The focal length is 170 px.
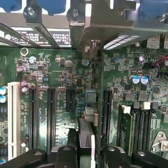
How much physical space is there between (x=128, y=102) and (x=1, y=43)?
0.485 ft

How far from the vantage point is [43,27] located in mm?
88

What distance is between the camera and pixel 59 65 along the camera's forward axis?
0.616 feet

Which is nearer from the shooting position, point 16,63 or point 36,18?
point 36,18

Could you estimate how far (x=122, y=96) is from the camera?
19.5cm

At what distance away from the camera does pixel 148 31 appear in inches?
3.31

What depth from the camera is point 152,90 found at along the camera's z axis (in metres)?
0.197

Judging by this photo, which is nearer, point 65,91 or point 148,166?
point 148,166

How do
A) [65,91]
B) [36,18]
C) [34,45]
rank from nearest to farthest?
[36,18], [34,45], [65,91]

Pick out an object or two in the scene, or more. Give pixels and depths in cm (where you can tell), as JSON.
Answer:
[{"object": "fitted memory stick", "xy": [125, 128], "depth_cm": 18.0}, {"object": "gpu", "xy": [86, 143]}]

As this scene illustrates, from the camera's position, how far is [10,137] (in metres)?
0.180

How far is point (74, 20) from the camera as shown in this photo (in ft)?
0.261

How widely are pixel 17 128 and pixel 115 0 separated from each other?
16.4cm

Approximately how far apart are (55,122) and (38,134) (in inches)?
0.98

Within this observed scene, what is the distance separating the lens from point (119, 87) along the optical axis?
0.638 feet

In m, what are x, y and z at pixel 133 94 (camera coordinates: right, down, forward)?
(0.056, 0.012, 0.193)

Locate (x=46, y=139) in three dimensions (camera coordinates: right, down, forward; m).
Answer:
(-0.043, 0.064, 0.194)

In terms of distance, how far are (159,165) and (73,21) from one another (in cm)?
8.6
